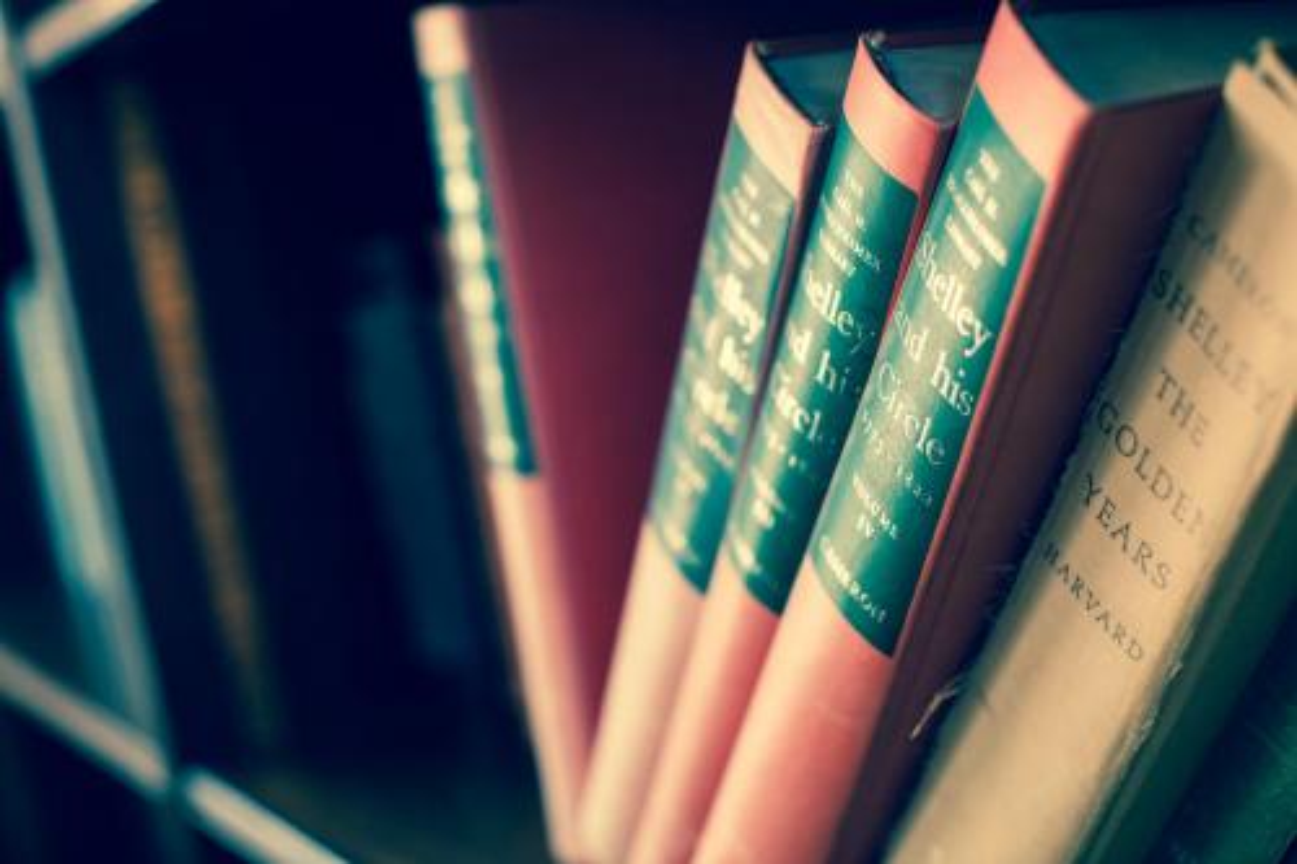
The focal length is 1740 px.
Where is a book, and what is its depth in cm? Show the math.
Position in the image: (714, 406)
Edge pixels: (597, 857), (800, 48)
Size in pixels = √((800 − 597)² + (857 − 48)²) = 834 px
True size ≈ 22.1 cm
Depth = focal length × true size ÷ size in pixels = 1740 × 22.1 ÷ 834 = 46.1 cm
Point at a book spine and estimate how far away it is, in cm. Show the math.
Position in the image: (509, 426)
Edge pixels: (431, 14), (571, 854)
Size in pixels = √((571 − 431)² + (854 − 14)²) = 852 px
True size ≈ 26.0 cm
Depth = focal length × true size ÷ size in pixels = 1740 × 26.0 ÷ 852 = 53.1 cm
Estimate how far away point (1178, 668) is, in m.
0.383
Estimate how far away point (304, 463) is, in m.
0.692
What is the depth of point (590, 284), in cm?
52.8
